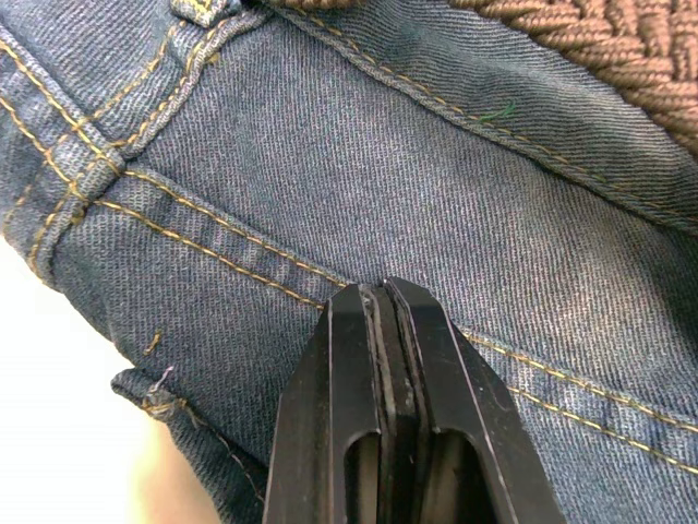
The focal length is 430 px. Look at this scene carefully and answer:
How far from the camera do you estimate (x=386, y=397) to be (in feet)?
0.203

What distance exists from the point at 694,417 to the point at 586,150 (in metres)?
0.061

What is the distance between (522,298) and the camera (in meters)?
0.098

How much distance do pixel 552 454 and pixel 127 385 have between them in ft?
0.299

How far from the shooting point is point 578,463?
0.088 m

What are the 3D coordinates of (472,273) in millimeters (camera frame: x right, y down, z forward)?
(29, 4, 100)

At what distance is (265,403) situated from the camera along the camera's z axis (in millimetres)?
91

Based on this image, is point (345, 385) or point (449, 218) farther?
point (449, 218)

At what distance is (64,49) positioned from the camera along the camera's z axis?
0.094 metres

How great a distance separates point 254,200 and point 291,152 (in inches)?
0.61

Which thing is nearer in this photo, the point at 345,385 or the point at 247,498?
the point at 345,385

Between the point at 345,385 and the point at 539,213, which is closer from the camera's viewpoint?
the point at 345,385

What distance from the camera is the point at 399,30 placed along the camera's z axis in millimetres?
108

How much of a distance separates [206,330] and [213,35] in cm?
7.2

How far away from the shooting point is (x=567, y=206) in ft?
0.337

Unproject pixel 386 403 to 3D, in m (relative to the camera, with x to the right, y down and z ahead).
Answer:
(0.005, 0.021, 0.061)

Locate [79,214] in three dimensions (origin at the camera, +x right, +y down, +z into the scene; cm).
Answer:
(-5.8, -0.9, 9.0)

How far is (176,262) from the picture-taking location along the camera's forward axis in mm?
94

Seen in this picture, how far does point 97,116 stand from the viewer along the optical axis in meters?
0.095

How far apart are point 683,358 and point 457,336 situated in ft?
0.201

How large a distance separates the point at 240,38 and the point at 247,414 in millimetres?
92
